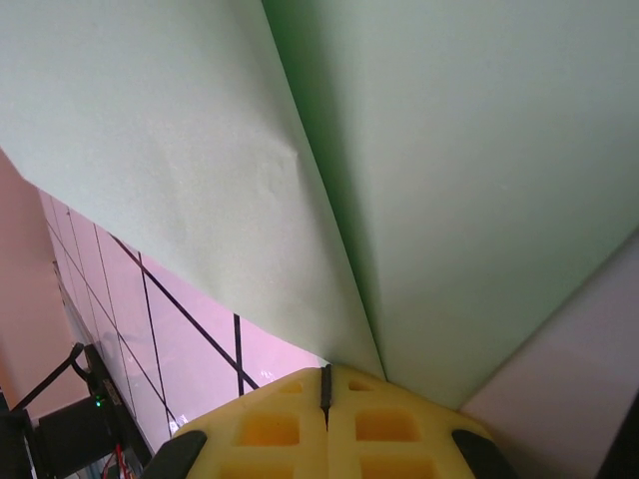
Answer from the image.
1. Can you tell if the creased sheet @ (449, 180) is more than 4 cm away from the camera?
Yes.
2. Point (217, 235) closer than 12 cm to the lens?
Yes.
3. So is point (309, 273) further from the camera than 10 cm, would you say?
No.
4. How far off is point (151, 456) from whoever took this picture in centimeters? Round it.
34 cm.
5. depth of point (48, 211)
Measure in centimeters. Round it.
49 cm.
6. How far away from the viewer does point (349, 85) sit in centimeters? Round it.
7 cm.
